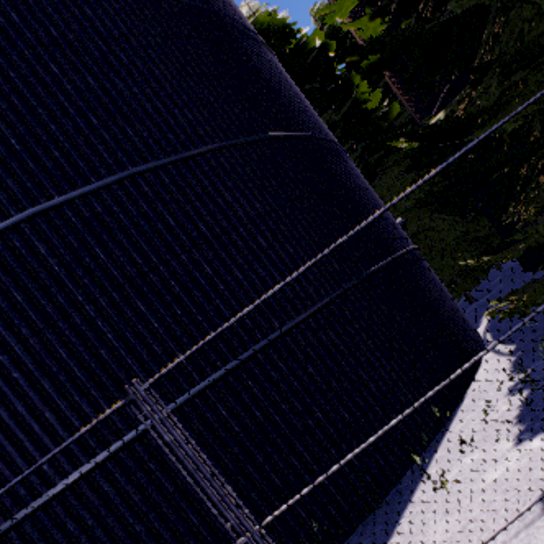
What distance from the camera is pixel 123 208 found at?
8059 mm

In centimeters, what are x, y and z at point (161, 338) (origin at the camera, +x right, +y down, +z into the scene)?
(-142, 95, 743)

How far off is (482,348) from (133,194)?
8.05 metres

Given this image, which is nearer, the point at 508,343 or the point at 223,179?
the point at 223,179

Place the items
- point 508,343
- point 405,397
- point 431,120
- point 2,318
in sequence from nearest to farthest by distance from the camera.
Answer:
point 2,318 → point 405,397 → point 508,343 → point 431,120

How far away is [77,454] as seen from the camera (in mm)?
6766

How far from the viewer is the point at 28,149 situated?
8.02m

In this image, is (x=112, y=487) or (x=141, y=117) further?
(x=141, y=117)

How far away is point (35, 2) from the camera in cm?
908

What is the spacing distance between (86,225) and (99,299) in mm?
1061

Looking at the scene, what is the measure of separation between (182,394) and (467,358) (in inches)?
238

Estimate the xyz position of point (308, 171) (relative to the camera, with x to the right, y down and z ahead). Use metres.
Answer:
(0.80, -1.87, 10.44)

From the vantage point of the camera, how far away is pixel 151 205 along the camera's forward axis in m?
8.20

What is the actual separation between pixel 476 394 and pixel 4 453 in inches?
282

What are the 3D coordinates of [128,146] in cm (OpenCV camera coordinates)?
(-198, -175, 852)

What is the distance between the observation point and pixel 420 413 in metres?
8.35

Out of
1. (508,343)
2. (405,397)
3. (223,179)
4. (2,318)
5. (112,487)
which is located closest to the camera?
(112,487)

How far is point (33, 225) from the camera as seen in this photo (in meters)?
7.62

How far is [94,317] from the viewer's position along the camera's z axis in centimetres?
735

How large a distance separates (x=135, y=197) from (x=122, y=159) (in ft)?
1.99

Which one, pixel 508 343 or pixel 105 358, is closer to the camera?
pixel 105 358

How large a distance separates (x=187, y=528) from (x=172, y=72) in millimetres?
7194

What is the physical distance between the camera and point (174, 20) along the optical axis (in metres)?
10.5
